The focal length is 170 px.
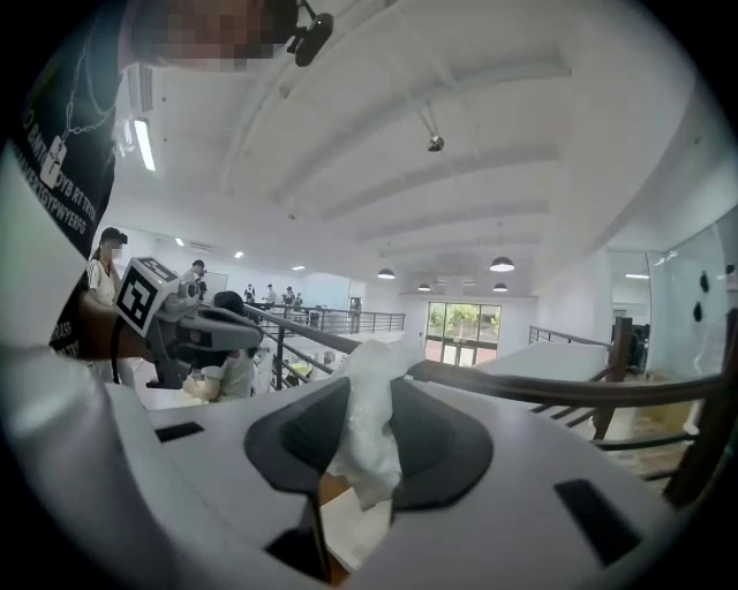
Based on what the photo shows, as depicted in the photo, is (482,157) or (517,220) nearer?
(482,157)

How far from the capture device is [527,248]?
4.275 m

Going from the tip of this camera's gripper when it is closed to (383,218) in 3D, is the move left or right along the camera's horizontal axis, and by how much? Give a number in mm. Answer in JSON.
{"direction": "right", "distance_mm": 408}

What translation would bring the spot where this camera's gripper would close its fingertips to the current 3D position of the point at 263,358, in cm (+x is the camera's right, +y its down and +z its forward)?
(-105.5, 60.5, 141.4)

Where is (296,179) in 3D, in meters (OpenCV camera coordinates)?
(-1.588, -2.483, 3.233)

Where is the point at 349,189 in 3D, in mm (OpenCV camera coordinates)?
(-478, -2485, 3801)

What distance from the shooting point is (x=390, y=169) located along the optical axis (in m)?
3.038

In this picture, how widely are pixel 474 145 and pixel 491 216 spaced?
6.518 feet

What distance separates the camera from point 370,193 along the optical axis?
12.683 feet

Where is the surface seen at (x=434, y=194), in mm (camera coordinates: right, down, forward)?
(1462, -2258, 3527)

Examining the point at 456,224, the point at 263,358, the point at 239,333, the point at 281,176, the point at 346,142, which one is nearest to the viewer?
the point at 239,333

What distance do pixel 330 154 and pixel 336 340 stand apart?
311.3cm

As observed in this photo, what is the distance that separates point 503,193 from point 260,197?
227.67 inches

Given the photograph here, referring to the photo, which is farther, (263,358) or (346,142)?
(346,142)

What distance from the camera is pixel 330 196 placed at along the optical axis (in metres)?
4.109

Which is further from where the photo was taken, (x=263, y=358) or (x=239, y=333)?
(x=263, y=358)

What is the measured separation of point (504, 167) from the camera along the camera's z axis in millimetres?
2241

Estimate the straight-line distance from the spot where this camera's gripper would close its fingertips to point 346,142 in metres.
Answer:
3.289

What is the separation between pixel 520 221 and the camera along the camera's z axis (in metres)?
3.489

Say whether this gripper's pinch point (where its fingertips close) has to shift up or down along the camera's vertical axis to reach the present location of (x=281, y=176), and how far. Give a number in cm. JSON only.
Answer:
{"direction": "up", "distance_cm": 260.4}

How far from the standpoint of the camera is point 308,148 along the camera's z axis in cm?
246.3

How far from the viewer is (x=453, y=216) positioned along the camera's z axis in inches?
163.42

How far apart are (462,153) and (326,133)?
2.301 m

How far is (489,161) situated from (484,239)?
9.645ft

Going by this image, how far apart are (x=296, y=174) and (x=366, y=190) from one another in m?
1.613

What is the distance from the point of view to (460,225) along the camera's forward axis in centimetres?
440.1

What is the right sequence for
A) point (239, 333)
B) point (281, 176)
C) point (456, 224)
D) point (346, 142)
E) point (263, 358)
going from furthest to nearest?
point (456, 224) → point (281, 176) → point (346, 142) → point (263, 358) → point (239, 333)
